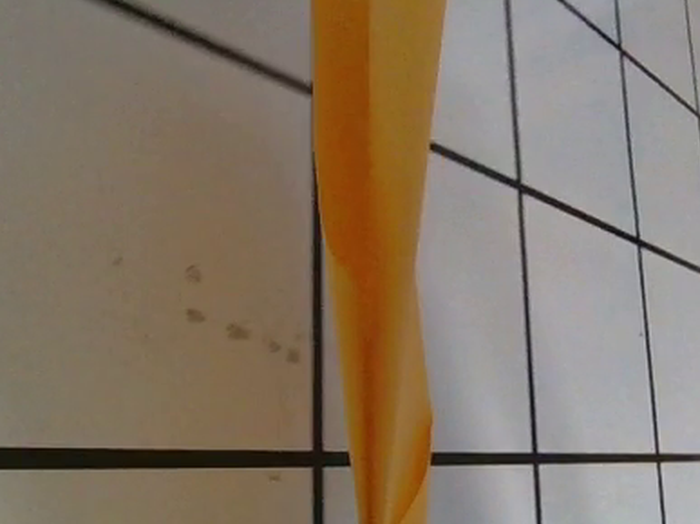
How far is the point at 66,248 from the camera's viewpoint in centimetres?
14.4

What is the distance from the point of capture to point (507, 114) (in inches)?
10.81

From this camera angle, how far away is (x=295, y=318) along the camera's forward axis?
7.13 inches

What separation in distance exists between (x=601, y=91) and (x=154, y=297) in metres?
0.259

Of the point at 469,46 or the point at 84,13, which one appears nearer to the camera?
the point at 84,13

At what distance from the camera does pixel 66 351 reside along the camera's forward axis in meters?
0.139

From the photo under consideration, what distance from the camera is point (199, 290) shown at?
0.163 metres

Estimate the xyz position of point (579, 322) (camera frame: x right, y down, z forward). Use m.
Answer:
(0.092, 0.024, 0.283)

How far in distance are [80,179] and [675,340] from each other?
0.971ft

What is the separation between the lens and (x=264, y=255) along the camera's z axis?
17.9cm

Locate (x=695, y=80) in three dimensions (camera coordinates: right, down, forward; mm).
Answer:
(208, -108, 438)

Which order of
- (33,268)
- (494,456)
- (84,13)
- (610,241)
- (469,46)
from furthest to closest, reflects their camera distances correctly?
(610,241) → (469,46) → (494,456) → (84,13) → (33,268)

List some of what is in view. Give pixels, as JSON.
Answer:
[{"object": "paper plane", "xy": [373, 253]}]

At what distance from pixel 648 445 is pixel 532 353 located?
0.309 feet

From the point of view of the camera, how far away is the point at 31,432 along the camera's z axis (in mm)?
130

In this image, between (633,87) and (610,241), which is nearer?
(610,241)

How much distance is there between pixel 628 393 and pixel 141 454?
0.225m

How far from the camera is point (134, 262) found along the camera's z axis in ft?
0.503
